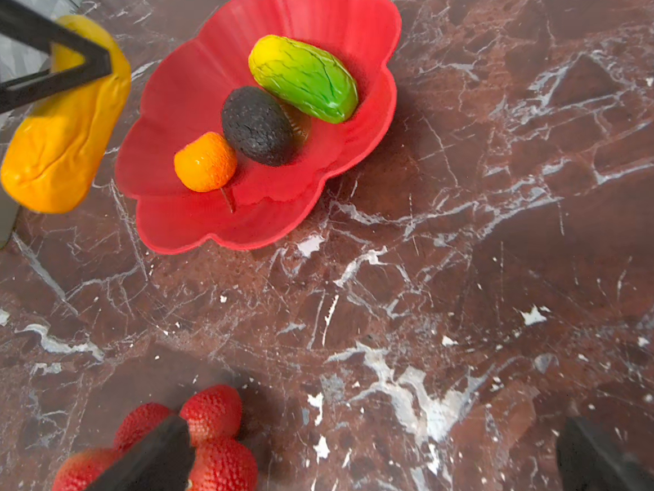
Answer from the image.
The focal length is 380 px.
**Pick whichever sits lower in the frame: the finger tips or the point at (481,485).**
the point at (481,485)

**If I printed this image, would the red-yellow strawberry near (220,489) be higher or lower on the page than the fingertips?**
lower

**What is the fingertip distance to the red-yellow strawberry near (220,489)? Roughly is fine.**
14cm

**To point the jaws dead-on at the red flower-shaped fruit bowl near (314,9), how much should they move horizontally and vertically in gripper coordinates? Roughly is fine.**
left: 5cm, up: 9cm

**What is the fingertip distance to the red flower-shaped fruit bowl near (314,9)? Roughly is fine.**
34cm

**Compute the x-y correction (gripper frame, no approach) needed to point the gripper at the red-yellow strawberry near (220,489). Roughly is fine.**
left: 7cm, down: 11cm

